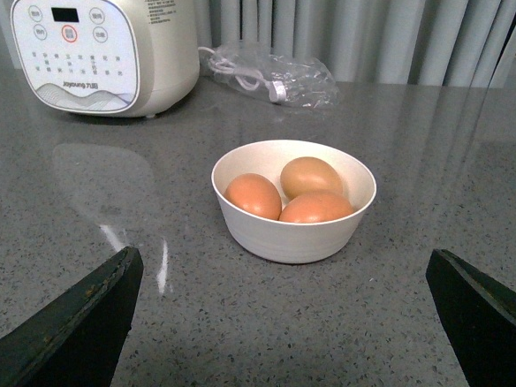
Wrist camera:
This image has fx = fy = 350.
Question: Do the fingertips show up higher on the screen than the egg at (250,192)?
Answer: No.

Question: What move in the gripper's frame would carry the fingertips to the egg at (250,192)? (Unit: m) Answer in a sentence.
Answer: The gripper should go 0.008 meters left, 0.063 meters down and 0.136 meters forward.

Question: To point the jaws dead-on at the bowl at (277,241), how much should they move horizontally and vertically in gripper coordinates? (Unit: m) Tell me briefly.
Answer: Go 0.010 meters right and 0.078 meters down.

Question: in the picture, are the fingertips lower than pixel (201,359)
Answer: No.

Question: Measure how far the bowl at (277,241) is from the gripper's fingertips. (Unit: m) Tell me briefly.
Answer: 0.128 meters from the fingertips.

